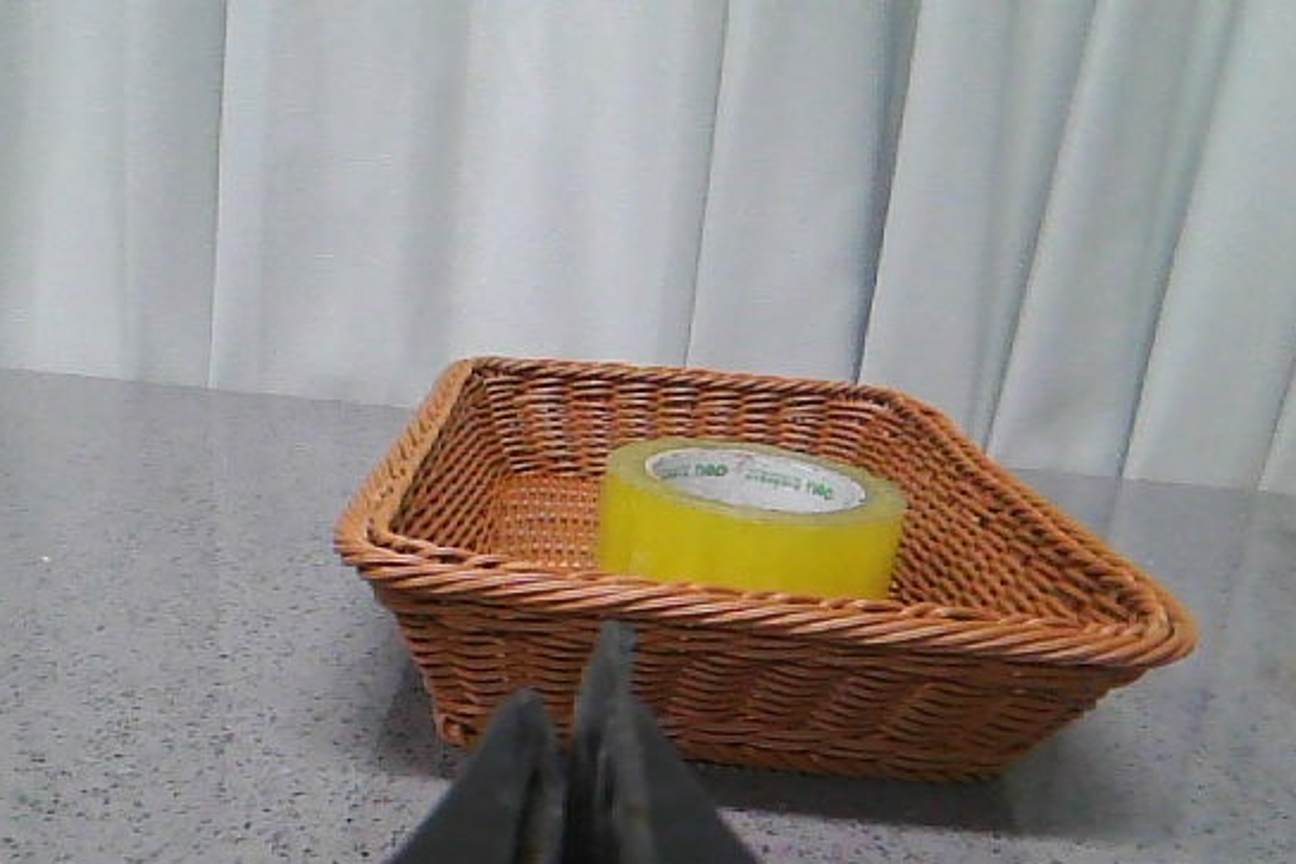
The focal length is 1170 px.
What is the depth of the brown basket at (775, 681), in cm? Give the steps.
Actual size: about 23.9 cm
Edges: (337, 537), (1180, 603)
Size in the image = sqrt((1180 - 337)^2 + (603 - 537)^2) = 846 px
Distance from the camera = focal length * actual size / size in the image = 1170 * 23.9 / 846 = 33.1 cm
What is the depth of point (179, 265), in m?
0.763
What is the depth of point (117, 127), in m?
0.741
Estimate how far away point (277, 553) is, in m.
0.499
